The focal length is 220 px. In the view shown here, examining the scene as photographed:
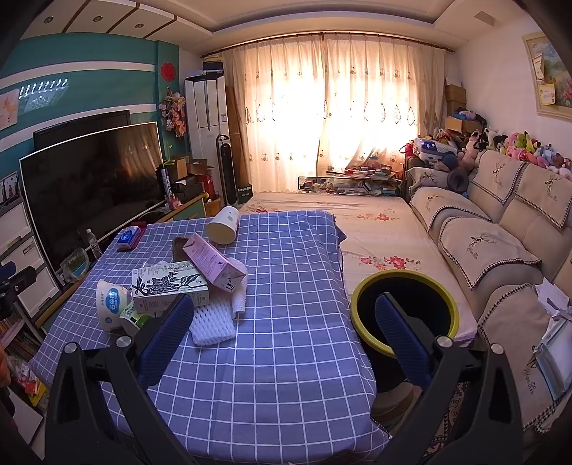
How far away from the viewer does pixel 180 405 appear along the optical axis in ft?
0.61

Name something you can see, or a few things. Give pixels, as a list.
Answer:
- sofa [501, 250]

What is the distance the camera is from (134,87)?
1.53 meters

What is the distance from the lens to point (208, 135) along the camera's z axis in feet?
8.01

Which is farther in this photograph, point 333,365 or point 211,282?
point 211,282

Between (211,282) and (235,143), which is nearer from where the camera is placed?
(211,282)

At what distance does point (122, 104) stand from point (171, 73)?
0.88 metres

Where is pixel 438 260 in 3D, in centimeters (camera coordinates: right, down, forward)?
(103.3, 17.7, 121.2)

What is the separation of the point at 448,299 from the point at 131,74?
2880 millimetres

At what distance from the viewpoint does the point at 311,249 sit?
0.48 metres

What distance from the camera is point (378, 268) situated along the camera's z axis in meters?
1.22

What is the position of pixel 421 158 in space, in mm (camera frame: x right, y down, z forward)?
(1462, -808, 1923)

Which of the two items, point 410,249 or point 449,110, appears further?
point 449,110

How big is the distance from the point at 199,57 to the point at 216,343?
3.68 m

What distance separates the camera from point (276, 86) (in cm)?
243.3

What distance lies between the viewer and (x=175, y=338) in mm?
84

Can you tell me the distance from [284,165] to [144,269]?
2801 mm

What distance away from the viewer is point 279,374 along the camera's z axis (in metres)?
0.23
